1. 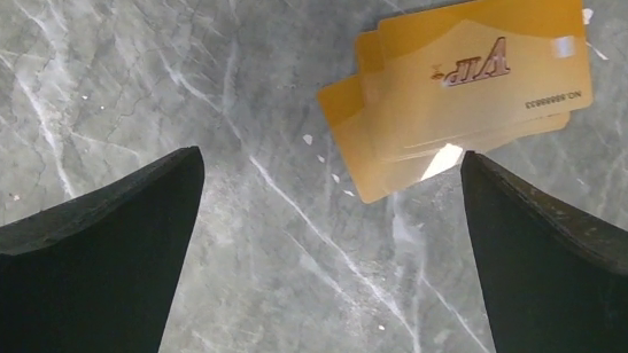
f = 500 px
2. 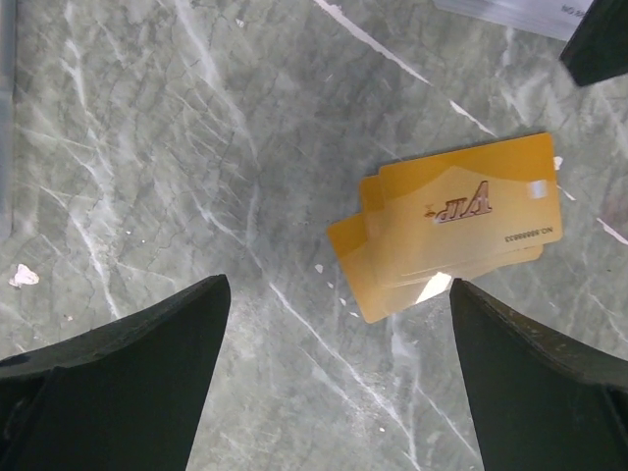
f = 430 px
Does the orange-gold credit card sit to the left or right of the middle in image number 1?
Right.
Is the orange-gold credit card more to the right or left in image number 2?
Right.
